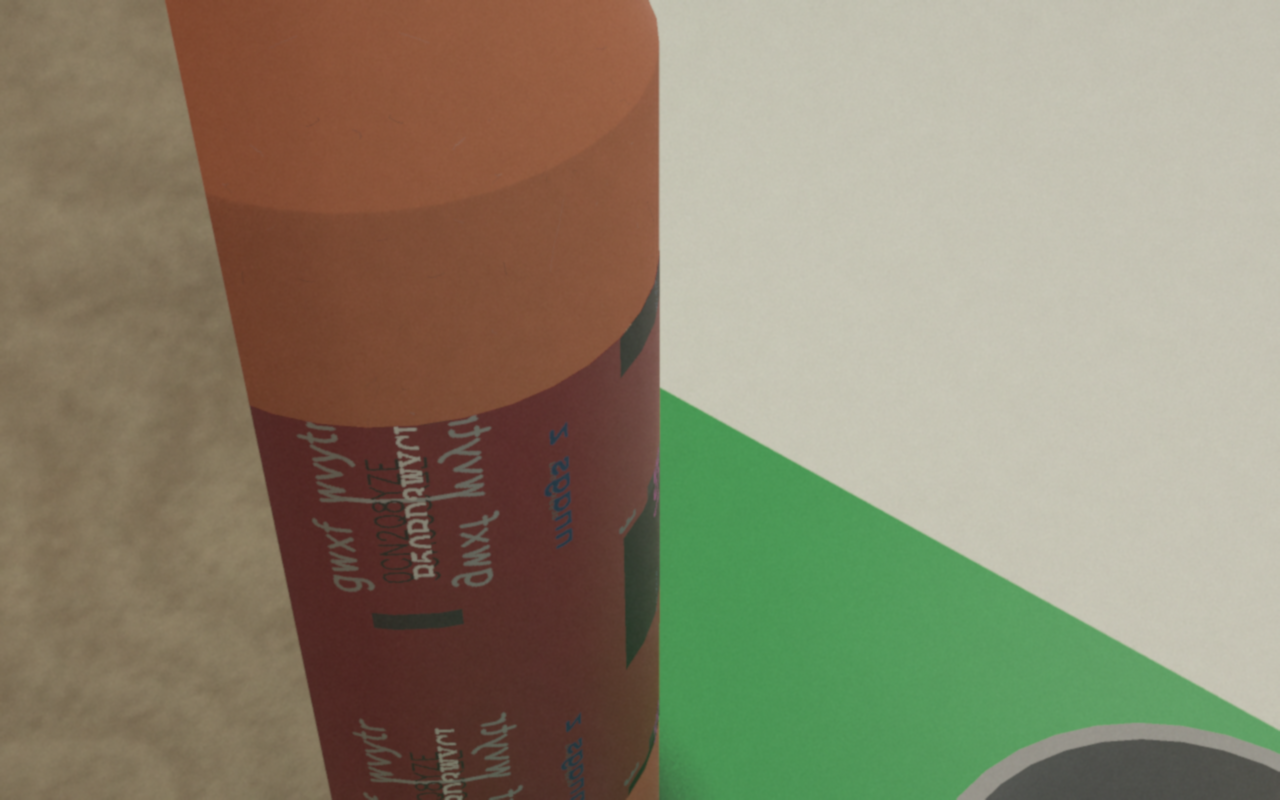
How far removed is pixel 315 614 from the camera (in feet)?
0.90

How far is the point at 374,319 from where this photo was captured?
0.23 metres

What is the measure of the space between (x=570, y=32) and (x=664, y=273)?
1.48 metres

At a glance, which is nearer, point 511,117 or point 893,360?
point 511,117

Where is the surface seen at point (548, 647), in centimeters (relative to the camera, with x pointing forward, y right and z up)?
(28.5, -1.4, -3.8)

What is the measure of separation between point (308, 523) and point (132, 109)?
118mm

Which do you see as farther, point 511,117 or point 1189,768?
point 1189,768

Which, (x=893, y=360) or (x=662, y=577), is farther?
(x=893, y=360)

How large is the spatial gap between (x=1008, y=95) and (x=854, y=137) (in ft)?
0.60

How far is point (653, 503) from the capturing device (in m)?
0.30

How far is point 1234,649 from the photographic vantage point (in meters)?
1.37

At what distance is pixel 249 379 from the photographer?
243mm

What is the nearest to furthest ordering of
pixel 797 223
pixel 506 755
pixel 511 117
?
pixel 511 117, pixel 506 755, pixel 797 223

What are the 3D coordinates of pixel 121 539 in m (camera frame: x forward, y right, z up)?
(0.176, -0.050, -0.013)

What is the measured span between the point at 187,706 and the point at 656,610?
0.436 ft

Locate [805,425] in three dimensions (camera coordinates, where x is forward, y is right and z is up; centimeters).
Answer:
(155.4, 14.1, -2.2)

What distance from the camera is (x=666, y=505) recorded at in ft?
1.44

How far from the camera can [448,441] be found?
9.73 inches

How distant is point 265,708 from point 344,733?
9.3 centimetres

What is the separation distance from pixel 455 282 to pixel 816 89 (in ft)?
5.71

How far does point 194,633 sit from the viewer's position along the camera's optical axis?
0.19m

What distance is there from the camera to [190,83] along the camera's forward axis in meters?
0.22

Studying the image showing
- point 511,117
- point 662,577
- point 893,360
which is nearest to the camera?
point 511,117
